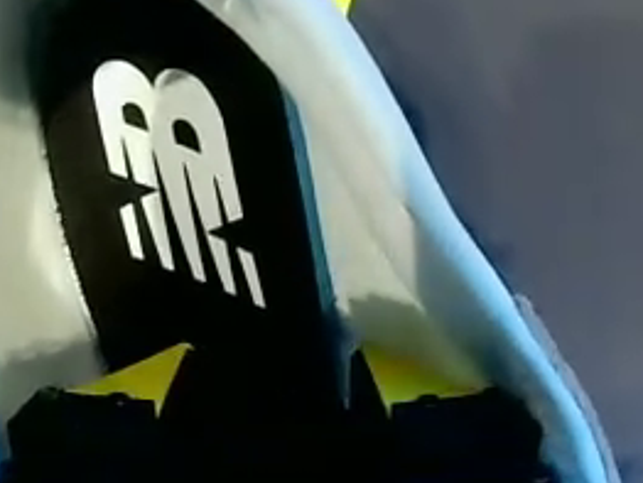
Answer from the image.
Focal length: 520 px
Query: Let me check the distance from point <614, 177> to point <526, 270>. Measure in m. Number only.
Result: 0.045
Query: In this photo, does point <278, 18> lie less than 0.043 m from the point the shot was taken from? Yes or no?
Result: No.
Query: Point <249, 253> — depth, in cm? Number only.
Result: 11.0
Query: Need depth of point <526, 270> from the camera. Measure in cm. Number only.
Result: 16.2
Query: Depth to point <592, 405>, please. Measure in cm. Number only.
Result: 17.8
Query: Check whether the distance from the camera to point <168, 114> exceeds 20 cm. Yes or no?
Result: No.
